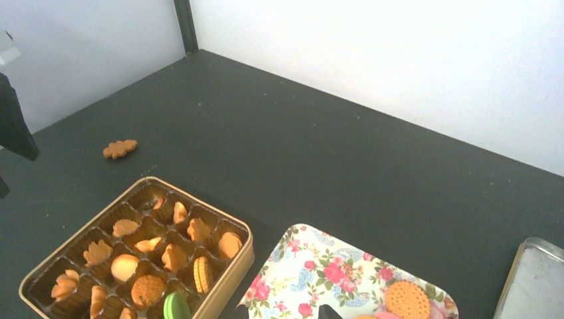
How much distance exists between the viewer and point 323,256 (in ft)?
1.212

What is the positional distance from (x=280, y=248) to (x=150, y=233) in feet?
0.536

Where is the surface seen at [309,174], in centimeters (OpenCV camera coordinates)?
(5.0, 2.3, 47.3)

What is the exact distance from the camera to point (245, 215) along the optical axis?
0.417m

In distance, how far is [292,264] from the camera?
361 mm

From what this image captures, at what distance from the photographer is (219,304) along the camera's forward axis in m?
0.309

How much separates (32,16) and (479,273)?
2.757 ft

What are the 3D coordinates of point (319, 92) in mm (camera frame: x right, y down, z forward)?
(91, -151, 645)

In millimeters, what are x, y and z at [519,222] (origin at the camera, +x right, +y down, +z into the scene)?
(344, 89, 408)

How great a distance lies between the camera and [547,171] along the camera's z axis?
0.490 m

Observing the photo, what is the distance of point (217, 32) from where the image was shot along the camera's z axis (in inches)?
29.89

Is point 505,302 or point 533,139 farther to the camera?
point 533,139

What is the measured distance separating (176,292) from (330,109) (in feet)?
1.454

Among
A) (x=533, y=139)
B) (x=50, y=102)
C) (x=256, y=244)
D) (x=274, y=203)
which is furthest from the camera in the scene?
(x=50, y=102)

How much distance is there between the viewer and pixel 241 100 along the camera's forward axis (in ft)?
2.051

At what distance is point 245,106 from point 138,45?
0.353 metres

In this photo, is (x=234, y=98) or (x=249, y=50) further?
(x=249, y=50)

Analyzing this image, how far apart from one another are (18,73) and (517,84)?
0.882m

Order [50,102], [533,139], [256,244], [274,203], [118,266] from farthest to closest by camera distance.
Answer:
[50,102], [533,139], [274,203], [256,244], [118,266]

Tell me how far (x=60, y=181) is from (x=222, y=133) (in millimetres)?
274

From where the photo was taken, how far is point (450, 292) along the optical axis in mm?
339

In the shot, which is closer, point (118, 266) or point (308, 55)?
point (118, 266)

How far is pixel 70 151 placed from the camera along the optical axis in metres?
0.511
